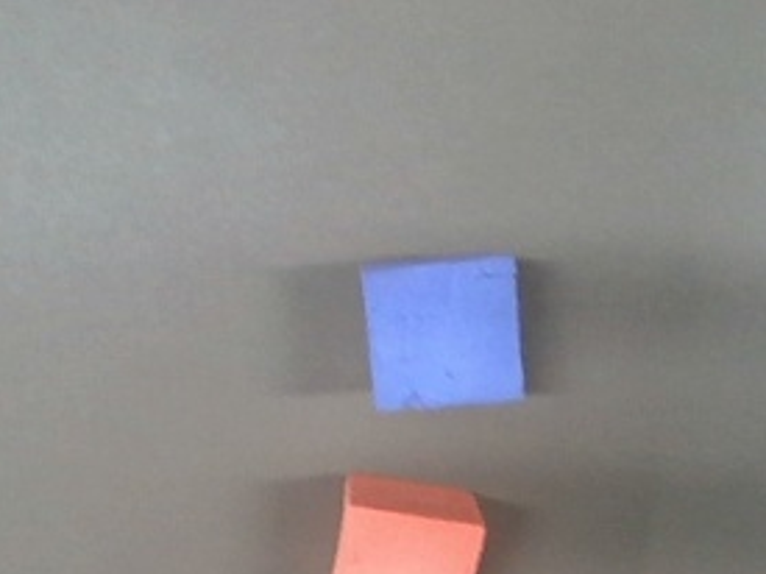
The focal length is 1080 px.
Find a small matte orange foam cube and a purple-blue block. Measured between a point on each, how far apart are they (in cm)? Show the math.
Small matte orange foam cube: at (410, 533), depth ≈ 46.1 cm
Purple-blue block: at (441, 321), depth ≈ 44.0 cm
Difference across the image ≈ 8.9 cm
Depth difference = 46.1 - 44.0 = 2.1 cm
Distance = √(difference across the image² + depth difference²) = √(8.9² + 2.1²) = 9.1 cm
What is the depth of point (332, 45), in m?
0.48
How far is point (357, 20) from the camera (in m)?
0.47
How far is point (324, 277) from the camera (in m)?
0.50
